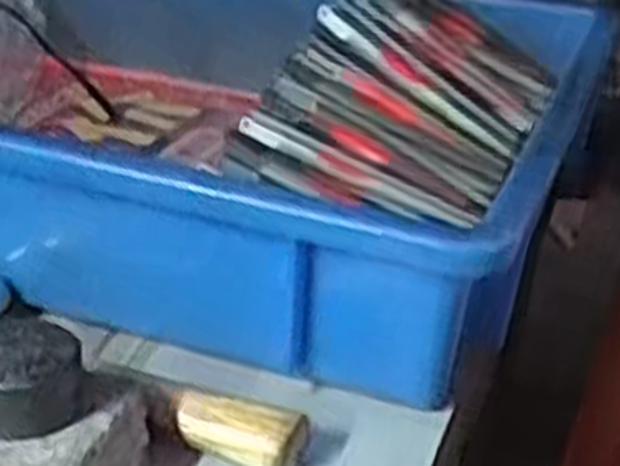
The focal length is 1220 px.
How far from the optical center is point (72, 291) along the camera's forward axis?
46.4 cm

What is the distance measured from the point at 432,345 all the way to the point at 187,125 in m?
0.28

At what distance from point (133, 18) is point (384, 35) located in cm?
20.4

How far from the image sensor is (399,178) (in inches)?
19.32

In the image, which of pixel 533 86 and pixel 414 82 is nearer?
pixel 414 82

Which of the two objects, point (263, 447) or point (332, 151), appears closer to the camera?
point (263, 447)

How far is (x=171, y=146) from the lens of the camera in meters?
0.62

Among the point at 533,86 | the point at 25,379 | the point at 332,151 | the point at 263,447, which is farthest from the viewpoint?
the point at 533,86

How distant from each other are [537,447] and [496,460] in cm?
9.2

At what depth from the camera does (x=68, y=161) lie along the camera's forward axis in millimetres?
423

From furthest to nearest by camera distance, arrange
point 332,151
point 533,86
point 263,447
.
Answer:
point 533,86, point 332,151, point 263,447

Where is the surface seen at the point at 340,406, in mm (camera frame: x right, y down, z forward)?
(11, 62, 435)

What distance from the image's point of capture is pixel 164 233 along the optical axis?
428 millimetres

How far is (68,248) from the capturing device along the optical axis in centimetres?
45.2

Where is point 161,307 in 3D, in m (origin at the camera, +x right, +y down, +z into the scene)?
(-0.056, 0.028, 0.452)

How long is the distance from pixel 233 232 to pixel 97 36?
33.2cm

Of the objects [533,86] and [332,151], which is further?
[533,86]

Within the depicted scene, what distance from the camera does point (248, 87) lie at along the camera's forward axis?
0.70m

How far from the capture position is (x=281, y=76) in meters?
0.51

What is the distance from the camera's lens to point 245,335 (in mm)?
443

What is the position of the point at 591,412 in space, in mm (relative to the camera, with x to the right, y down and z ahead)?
(324, 209, 1433)

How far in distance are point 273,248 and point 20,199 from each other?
0.10 m

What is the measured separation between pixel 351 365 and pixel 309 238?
0.06 metres
